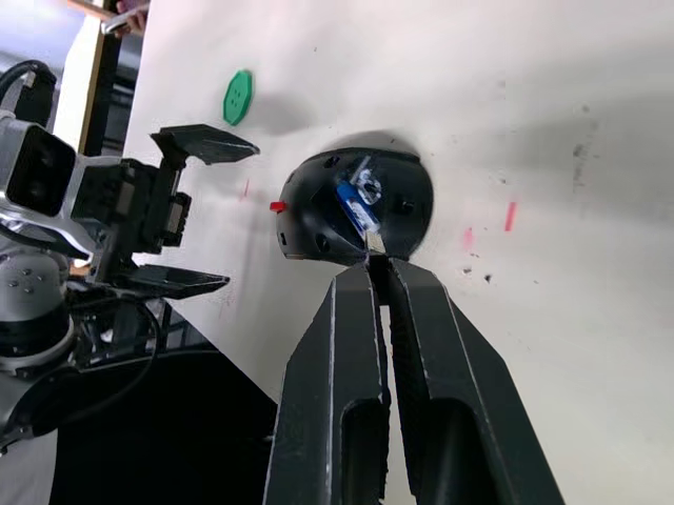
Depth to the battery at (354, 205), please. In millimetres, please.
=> 197 mm
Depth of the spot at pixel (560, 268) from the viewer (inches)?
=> 5.6 in
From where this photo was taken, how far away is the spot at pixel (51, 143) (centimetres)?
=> 21.6 cm
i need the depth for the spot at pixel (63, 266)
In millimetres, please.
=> 320 mm
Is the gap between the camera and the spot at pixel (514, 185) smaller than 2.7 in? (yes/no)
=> no
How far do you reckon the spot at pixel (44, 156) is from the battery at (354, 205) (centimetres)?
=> 16.5 cm
